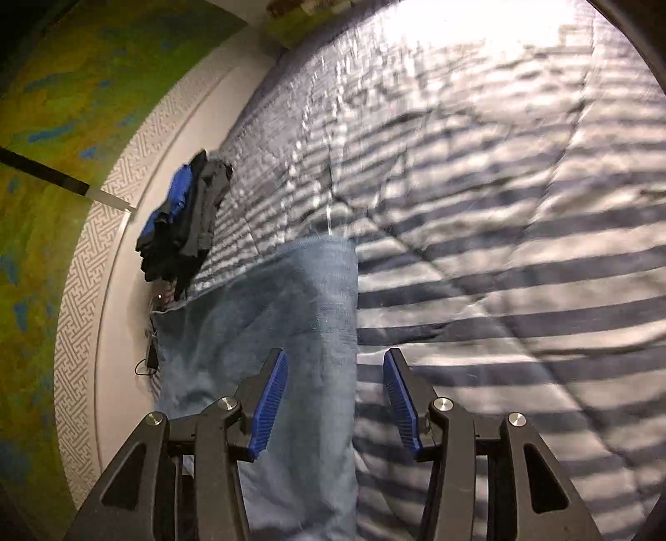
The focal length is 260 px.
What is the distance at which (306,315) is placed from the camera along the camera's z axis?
0.146 m

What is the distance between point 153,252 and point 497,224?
21.64 inches

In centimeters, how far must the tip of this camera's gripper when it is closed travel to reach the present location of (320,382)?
1.6

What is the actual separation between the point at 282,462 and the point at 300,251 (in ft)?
0.463

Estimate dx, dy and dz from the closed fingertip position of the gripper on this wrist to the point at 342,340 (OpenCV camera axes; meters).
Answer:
(0.004, -0.008, 0.005)

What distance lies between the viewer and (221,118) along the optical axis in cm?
85.1

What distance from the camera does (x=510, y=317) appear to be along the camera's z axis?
0.313 feet

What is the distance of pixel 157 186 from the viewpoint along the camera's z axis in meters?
0.707

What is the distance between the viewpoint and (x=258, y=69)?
0.926 meters

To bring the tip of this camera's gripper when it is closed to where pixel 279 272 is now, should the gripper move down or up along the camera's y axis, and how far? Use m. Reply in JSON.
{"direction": "up", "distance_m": 0.045}

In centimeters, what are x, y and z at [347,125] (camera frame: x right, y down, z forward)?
(1.6, -16.7, 23.1)

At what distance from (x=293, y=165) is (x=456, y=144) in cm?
20.4

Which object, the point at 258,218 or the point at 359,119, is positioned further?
the point at 258,218

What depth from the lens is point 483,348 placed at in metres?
0.101

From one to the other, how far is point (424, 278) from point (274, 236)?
0.175m

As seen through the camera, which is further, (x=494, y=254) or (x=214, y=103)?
(x=214, y=103)

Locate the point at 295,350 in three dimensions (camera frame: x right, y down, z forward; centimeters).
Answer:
(-2.2, 3.8, 14.9)

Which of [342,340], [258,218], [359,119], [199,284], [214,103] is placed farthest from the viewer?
[214,103]

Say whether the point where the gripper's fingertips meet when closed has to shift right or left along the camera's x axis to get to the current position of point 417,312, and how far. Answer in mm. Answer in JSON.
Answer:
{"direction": "right", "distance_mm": 44}

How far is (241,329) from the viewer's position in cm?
20.2

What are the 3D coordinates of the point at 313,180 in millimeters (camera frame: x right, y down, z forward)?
(-19, -105, 242)

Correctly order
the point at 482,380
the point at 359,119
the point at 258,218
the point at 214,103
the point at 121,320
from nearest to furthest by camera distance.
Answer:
the point at 482,380
the point at 359,119
the point at 258,218
the point at 121,320
the point at 214,103

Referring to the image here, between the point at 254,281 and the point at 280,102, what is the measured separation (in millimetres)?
487

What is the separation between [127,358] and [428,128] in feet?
3.060

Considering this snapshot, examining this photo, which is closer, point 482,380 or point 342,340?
point 482,380

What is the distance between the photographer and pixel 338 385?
0.128 m

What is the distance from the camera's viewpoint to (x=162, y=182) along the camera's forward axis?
71.8cm
